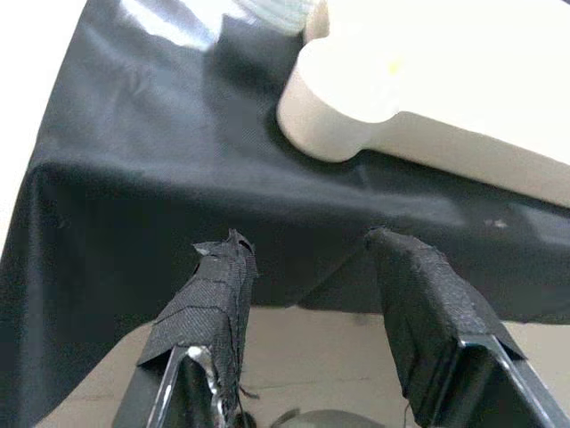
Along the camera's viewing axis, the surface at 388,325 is 9.1 cm out.
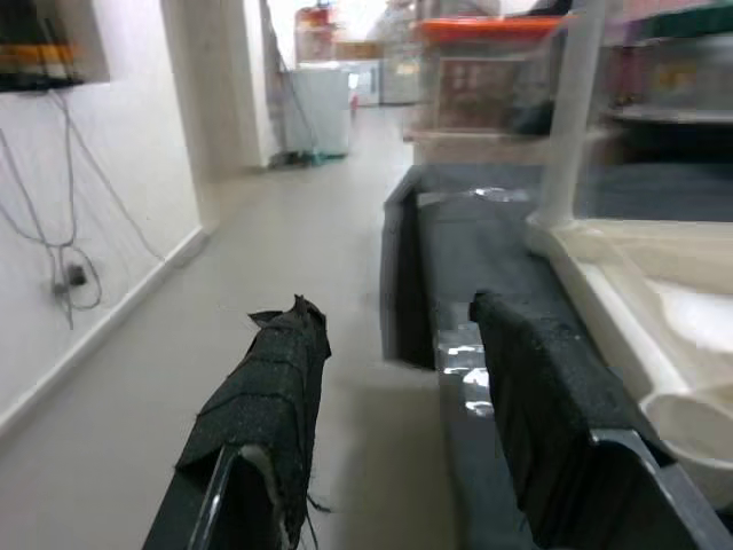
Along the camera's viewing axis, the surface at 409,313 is 88.2 cm out.
